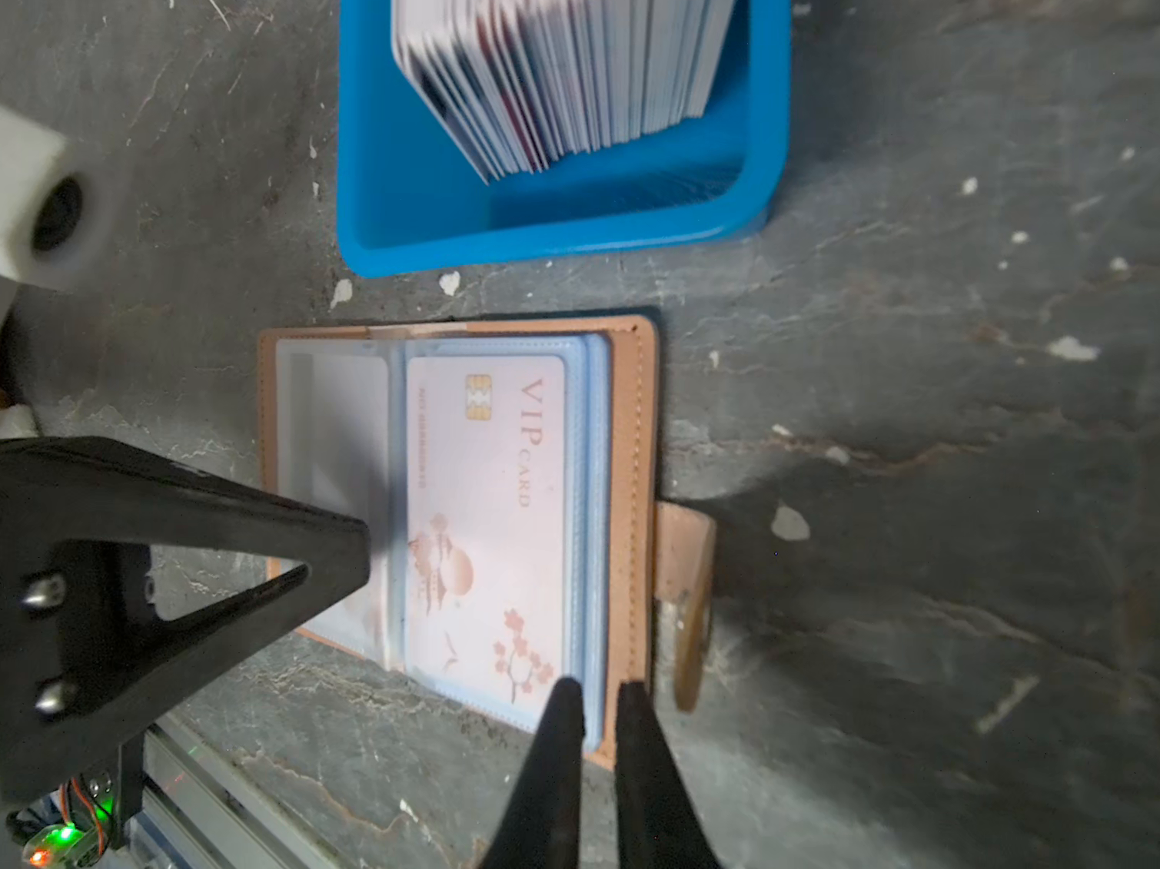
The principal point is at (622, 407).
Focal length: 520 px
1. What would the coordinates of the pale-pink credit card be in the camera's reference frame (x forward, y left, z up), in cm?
13.9, 3.2, 0.1
